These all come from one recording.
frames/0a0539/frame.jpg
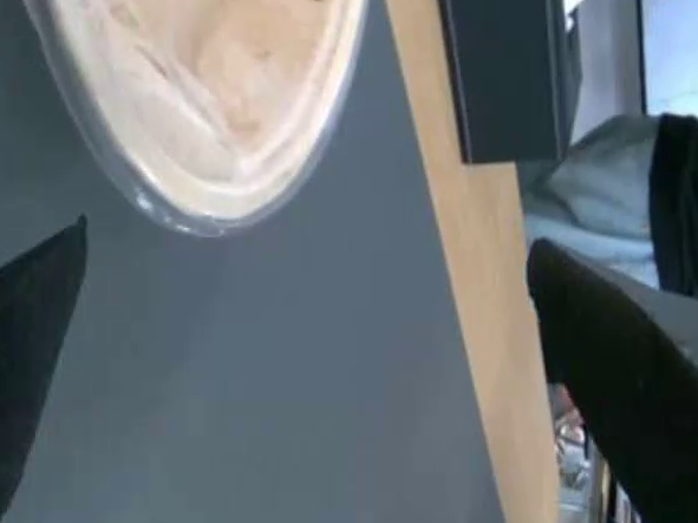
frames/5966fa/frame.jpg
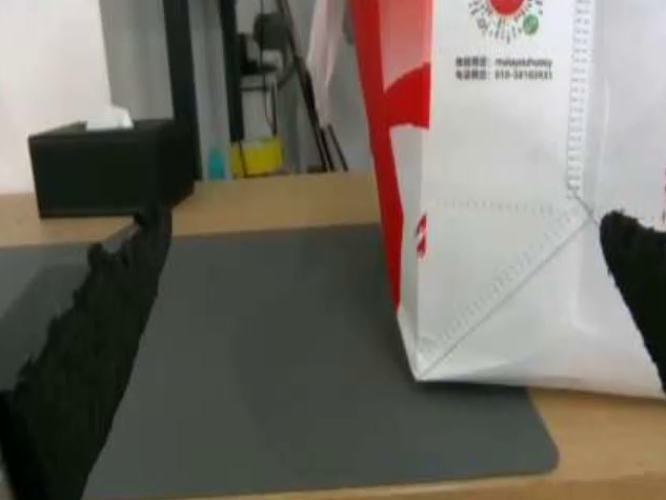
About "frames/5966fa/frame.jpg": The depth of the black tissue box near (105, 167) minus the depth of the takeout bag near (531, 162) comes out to 416 mm.
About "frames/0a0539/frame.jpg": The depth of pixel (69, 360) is 190 mm.
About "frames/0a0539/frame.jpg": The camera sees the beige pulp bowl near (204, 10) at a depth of 209 mm.
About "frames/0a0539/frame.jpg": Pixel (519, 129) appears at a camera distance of 525 mm.
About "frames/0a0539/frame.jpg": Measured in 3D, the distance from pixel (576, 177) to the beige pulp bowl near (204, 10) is 1324 mm.
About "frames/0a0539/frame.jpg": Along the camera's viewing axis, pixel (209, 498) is 256 mm out.
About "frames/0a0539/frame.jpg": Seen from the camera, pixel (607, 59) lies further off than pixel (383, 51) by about 2302 mm.
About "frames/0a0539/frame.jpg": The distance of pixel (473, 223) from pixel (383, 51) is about 227 mm.
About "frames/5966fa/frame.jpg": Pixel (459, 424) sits 320 mm from the camera.
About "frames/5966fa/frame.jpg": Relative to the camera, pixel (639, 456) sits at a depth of 298 mm.
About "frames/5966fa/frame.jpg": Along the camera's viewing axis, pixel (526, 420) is 320 mm out.
